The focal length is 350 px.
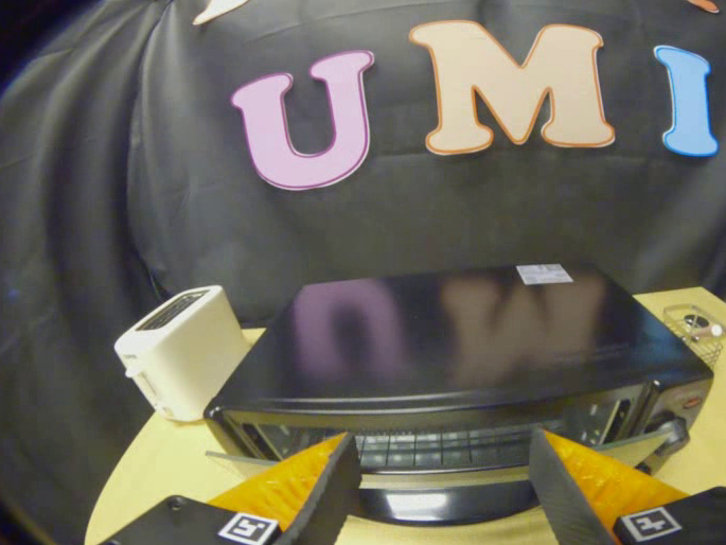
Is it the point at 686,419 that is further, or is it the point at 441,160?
the point at 441,160

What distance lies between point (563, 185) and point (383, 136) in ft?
1.114

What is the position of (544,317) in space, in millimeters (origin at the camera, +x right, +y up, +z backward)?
(127, -35, -220)

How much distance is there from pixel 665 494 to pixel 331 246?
678 millimetres

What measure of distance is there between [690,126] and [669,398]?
0.691 meters

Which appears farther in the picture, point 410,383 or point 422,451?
point 422,451

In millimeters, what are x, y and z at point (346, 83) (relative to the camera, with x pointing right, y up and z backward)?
(-57, 397, -551)

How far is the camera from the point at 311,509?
8.0cm

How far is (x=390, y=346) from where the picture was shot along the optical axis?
0.738 ft

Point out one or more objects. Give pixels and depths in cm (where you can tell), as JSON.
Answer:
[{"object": "glass door", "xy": [444, 443]}, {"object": "white toaster", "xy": [181, 350], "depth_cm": 42.1}, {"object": "toaster oven", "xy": [455, 358], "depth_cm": 19.6}, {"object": "small wire basket", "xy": [694, 329]}]

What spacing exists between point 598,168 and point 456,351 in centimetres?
54.6

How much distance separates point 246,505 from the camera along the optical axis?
80 millimetres

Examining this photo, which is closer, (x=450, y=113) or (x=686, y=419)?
(x=686, y=419)

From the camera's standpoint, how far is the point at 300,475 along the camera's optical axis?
104 millimetres

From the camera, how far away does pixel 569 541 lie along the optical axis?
0.191 ft

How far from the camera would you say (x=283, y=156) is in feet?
2.125

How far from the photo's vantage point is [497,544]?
0.620 ft

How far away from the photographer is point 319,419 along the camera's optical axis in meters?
0.176
